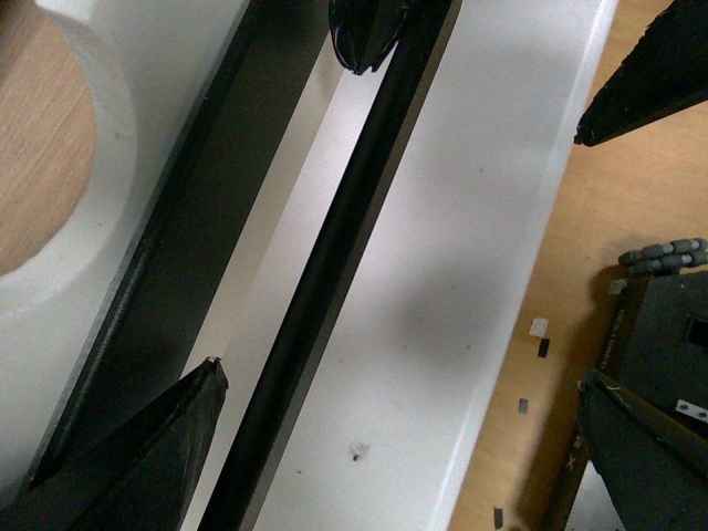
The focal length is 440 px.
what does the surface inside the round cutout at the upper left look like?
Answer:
it's brown with a fine wood-like grain.
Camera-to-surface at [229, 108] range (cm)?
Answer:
8.8
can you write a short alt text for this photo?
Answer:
a close-up from above of white and black panels beside a tan wooden surface, with dark pointed gripper fingers at the edges.
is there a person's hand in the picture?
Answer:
no, there isn't
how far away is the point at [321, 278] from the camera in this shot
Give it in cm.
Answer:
9.2
